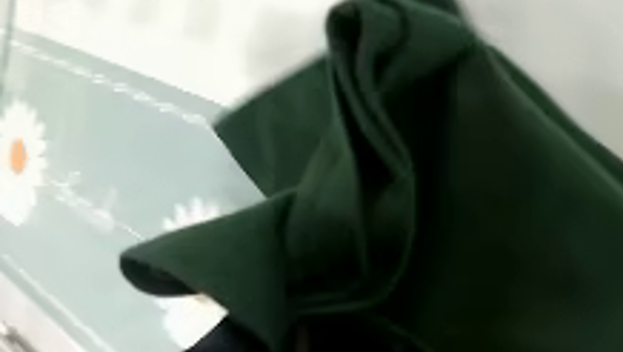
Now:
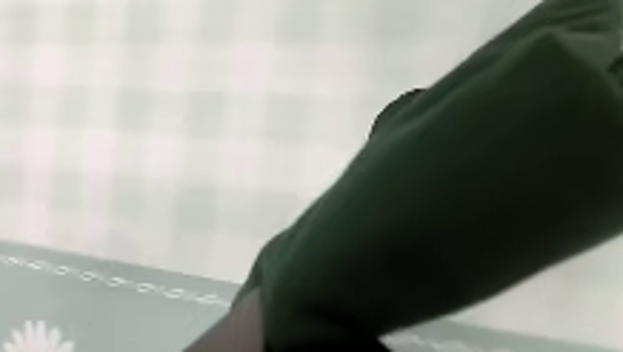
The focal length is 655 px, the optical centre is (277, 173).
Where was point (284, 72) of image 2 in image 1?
out of view
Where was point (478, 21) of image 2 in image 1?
out of view
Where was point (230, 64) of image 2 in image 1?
out of view
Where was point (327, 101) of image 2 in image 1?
out of view
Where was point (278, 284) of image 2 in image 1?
on the gripper
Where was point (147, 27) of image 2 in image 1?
out of view
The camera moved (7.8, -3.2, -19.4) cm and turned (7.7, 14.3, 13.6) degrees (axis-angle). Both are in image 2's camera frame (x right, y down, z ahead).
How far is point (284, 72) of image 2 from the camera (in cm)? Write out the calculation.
Match in image 1: out of view, so can't triangulate
Depth by eye: about 52.1 cm
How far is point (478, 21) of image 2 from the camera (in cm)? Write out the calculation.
Match in image 1: out of view, so can't triangulate
Depth by eye: about 44.8 cm
